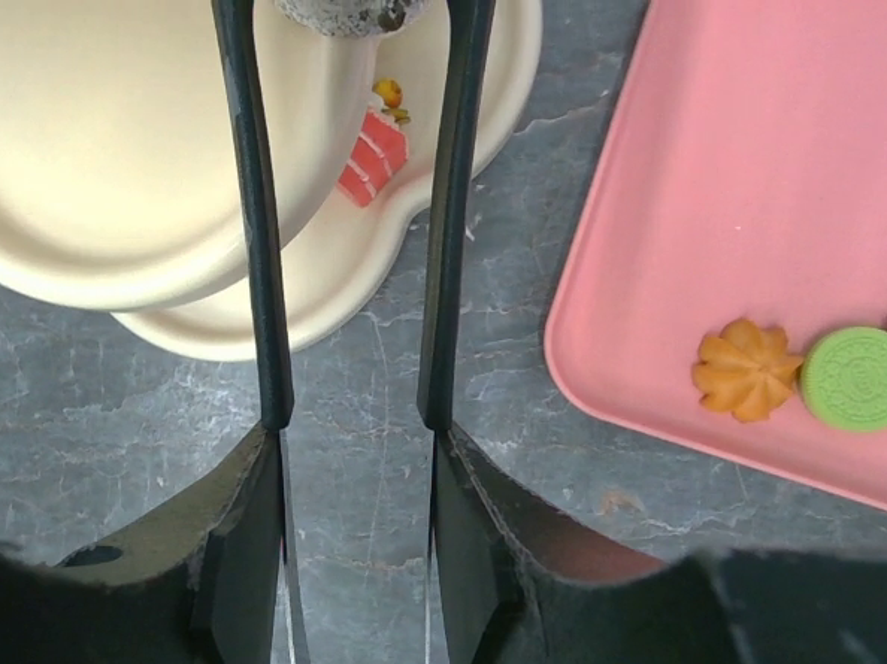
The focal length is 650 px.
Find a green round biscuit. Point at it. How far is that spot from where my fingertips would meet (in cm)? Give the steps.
Where the fingertips would meet: at (360, 433), depth ~ 15.0 cm
Green round biscuit: at (860, 372), depth ~ 26.5 cm
Ahead = object depth - fingertip depth = 26.5 - 15.0 = 11.5 cm
Right of the fingertips ~ 20.6 cm
Down from the fingertips ~ -1.2 cm
Total distance = sqrt(ahead**2 + right**2 + down**2) = sqrt(11.5**2 + 20.6**2 + (-1.2)**2) = 23.6 cm
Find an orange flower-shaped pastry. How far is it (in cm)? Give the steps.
Pixel: (745, 369)
Edges: (733, 416), (758, 328)
Size in the image = sqrt((758 - 733)**2 + (416 - 328)**2) = 91 px
Physical size ~ 3.8 cm
Depth = focal length * physical size / size in the image = 650 * 3.8 / 91 = 27.1 cm
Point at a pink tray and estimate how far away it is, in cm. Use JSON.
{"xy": [799, 178], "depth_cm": 27.4}
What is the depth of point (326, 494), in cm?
30.2
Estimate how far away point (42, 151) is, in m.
0.178
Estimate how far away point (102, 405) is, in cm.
31.4
